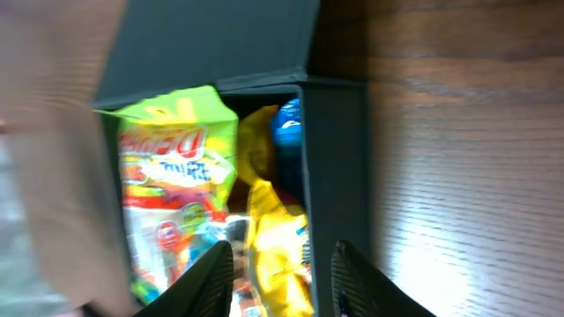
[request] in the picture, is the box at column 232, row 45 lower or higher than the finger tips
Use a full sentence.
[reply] In the picture, the box at column 232, row 45 appears higher than the finger tips.
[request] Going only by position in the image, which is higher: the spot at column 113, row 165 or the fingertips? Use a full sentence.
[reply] In the image, the spot at column 113, row 165 appears higher than the fingertips.
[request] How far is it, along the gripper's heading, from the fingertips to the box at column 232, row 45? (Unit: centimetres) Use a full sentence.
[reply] To be level with the box at column 232, row 45, the gripper must still advance 8.5 cm.
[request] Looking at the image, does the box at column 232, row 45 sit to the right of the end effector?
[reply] Nope
